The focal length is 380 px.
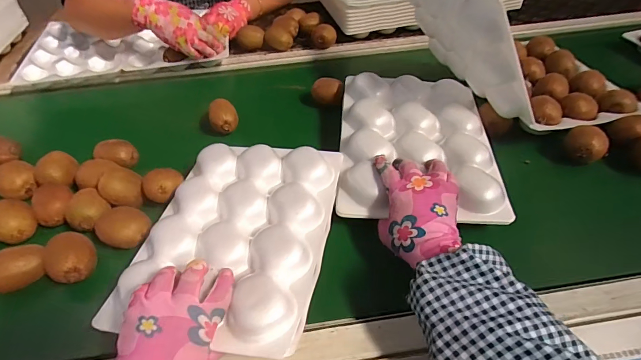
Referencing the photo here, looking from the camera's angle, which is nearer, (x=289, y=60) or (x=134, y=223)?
(x=134, y=223)

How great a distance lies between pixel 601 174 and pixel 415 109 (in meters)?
0.336

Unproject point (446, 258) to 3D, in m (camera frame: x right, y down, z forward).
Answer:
(0.118, 0.074, 0.358)

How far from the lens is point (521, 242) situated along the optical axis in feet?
2.601

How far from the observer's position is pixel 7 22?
3.003 ft

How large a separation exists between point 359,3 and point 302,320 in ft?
2.294

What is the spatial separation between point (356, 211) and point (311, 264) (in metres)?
0.106

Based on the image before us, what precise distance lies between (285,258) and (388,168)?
17.2 cm

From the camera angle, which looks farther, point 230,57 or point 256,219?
point 230,57

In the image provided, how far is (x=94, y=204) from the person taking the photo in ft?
1.659

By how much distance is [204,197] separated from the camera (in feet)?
1.582

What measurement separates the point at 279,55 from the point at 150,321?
0.674 m

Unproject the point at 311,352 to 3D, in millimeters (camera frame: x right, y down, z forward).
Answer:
(-9, 173, 375)

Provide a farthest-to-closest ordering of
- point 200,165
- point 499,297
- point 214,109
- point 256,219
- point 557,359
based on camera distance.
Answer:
point 214,109, point 200,165, point 256,219, point 499,297, point 557,359

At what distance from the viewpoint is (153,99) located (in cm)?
89.9

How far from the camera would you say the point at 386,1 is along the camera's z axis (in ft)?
2.743

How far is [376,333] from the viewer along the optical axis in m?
0.391

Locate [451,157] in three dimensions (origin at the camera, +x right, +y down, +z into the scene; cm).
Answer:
(18.0, -3.1, 52.8)

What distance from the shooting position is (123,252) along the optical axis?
1.600 feet

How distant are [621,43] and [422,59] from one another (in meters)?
0.430

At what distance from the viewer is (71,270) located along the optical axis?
43.0 centimetres

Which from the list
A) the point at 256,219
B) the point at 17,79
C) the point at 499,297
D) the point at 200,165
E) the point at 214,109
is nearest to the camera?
the point at 499,297

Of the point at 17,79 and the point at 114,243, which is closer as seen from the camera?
the point at 114,243
